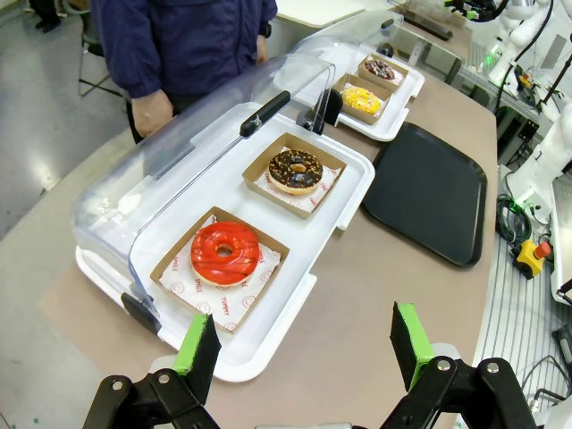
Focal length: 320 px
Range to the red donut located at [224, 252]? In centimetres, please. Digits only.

43.2

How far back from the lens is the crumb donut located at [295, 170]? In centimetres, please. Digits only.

53.8

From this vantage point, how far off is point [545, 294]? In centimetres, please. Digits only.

69.6

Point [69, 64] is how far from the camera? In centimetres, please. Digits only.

202.5

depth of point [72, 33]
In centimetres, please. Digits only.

237.7

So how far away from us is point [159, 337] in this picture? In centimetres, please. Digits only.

34.8

